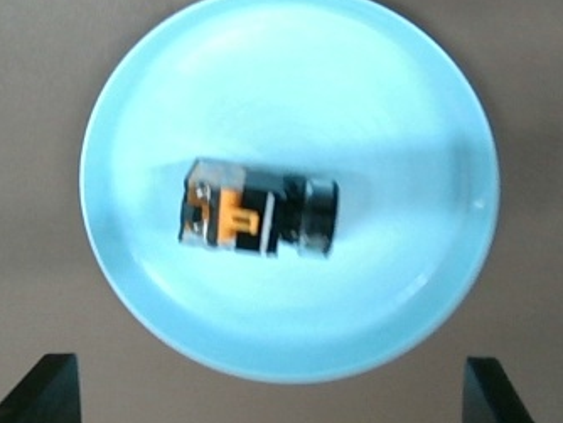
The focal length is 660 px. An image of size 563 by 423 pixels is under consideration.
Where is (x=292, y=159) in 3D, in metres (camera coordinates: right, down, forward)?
(0.005, -0.024, 0.300)

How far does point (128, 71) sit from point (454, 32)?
14.3 centimetres

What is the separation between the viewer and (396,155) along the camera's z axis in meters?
0.296

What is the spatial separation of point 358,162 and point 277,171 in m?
0.038

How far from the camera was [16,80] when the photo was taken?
0.978ft

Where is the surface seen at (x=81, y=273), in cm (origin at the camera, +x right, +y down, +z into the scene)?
(-9.8, 3.0, 33.1)

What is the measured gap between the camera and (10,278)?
333 millimetres

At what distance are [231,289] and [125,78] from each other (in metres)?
0.113

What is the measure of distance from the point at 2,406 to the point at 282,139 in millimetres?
188

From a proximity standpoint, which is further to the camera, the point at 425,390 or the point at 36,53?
the point at 425,390

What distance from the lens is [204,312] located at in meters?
0.328

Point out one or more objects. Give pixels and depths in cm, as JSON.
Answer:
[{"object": "switch", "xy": [260, 213], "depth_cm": 27.7}, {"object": "plate", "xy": [427, 120], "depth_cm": 28.7}]

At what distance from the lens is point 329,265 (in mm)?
318

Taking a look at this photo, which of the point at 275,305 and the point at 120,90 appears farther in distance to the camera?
the point at 275,305

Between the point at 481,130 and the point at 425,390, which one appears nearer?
the point at 481,130

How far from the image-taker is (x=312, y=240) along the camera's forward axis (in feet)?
0.938

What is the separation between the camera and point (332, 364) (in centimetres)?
32.4

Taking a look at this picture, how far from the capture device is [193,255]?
318 millimetres
